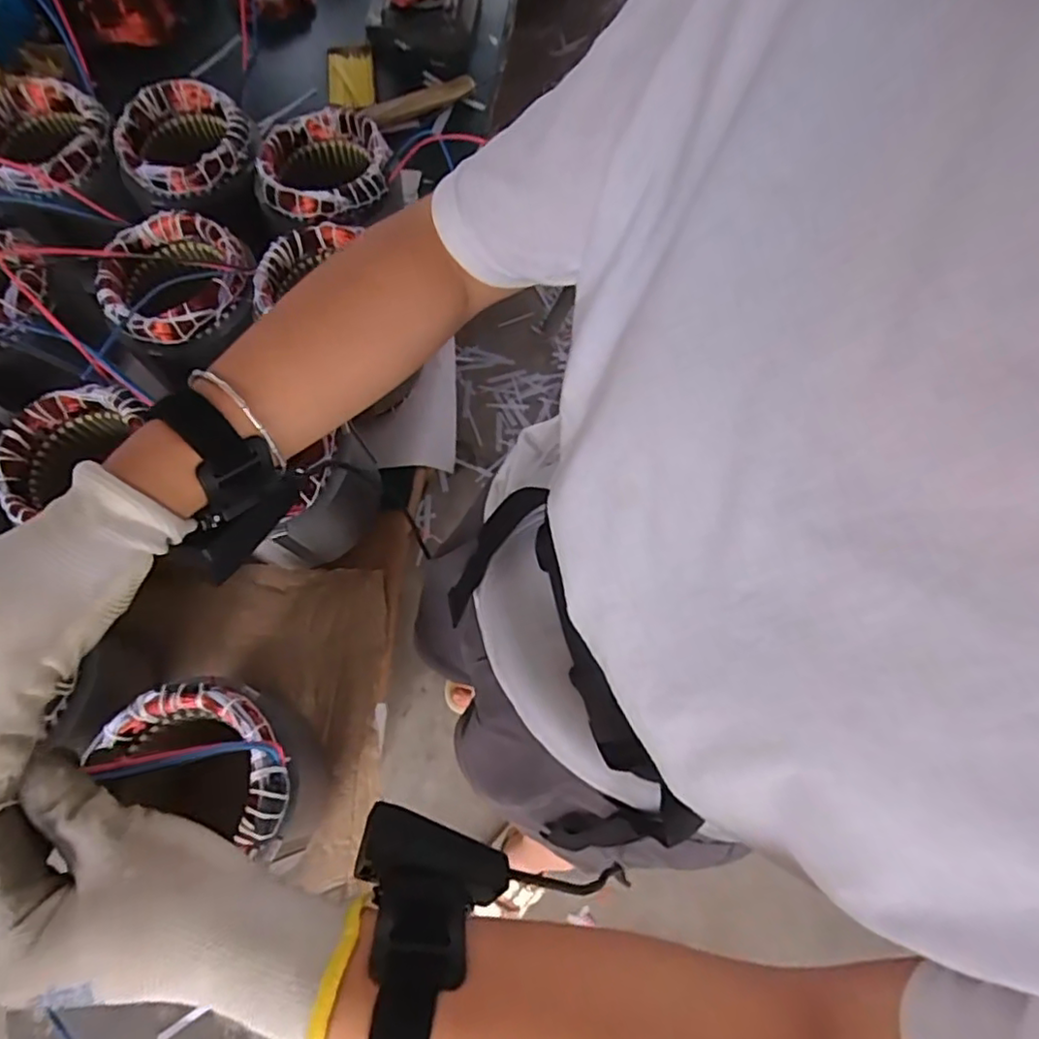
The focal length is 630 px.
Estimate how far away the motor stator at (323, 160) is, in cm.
67.7
